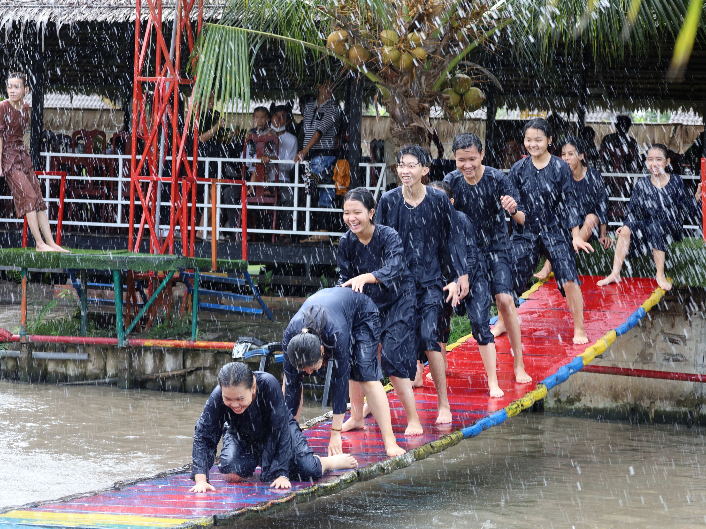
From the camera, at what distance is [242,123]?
1749 centimetres

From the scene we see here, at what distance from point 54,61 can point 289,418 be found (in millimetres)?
18464

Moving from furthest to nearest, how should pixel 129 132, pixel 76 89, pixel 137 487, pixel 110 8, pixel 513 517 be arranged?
pixel 76 89
pixel 129 132
pixel 110 8
pixel 513 517
pixel 137 487

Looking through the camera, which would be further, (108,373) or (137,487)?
(108,373)

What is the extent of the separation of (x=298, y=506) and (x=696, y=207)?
5874mm

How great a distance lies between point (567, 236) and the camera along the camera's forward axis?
13344mm

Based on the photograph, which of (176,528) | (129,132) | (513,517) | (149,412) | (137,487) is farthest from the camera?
(129,132)

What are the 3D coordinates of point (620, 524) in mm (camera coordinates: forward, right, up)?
(10650, 1658, -1617)

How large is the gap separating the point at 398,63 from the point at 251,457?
6665 millimetres

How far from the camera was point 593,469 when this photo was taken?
13.4m

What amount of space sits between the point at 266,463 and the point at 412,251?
2.30 m

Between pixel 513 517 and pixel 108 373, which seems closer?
pixel 513 517

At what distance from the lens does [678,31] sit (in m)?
16.0

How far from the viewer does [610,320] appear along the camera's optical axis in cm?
1422

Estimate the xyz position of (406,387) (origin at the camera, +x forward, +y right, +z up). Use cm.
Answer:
(1038, 32, -75)

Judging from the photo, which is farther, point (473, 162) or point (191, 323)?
point (191, 323)

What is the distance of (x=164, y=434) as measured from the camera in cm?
1438

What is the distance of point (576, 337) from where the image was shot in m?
13.5

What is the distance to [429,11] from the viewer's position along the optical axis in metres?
14.9

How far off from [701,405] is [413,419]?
6.63 metres

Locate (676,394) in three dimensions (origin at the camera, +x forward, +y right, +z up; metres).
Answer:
(16.59, 3.13, -1.25)

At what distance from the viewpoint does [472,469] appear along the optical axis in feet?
43.7

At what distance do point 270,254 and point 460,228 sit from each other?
948cm
